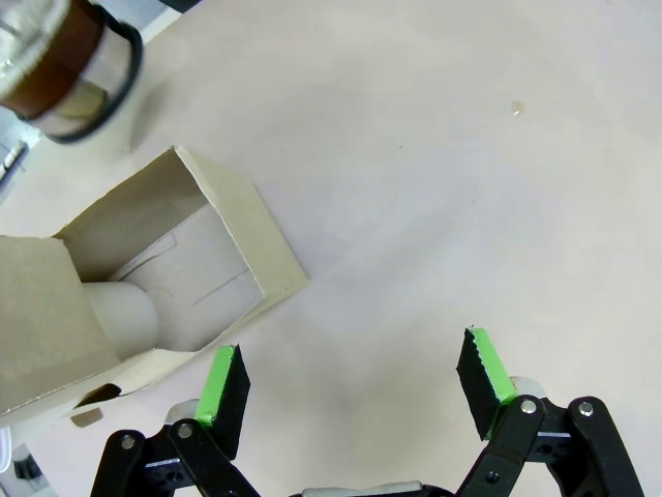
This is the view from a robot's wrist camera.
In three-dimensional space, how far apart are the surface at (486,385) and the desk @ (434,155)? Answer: Somewhere around 16.8cm.
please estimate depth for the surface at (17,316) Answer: Looks like 11.2cm.
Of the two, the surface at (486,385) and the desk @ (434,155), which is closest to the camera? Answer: Pretty sure it's the surface at (486,385).
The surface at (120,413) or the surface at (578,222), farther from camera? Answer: the surface at (120,413)
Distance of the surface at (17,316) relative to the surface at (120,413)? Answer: Looks like 19.2cm.
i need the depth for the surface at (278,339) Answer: It's roughly 24.4cm from the lens.
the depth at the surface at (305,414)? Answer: About 23.9cm.
